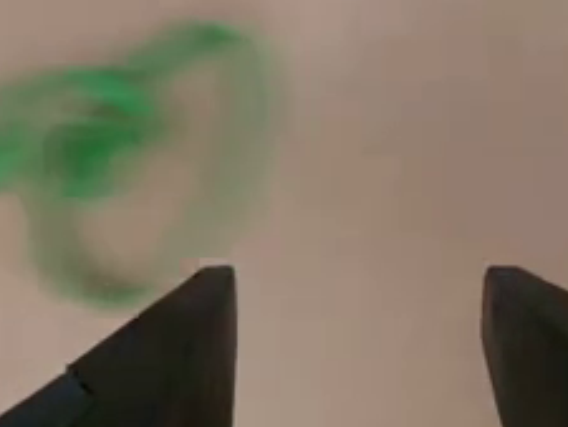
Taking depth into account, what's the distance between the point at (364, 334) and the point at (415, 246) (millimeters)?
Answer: About 23 mm.
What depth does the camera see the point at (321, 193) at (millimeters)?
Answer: About 179 mm.
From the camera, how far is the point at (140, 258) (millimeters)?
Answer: About 188 mm.
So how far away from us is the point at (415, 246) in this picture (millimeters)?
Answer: About 177 mm.
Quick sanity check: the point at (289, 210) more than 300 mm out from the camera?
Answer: No.
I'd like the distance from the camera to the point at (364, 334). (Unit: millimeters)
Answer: About 183 mm.
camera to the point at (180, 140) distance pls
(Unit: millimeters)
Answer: About 182 mm.
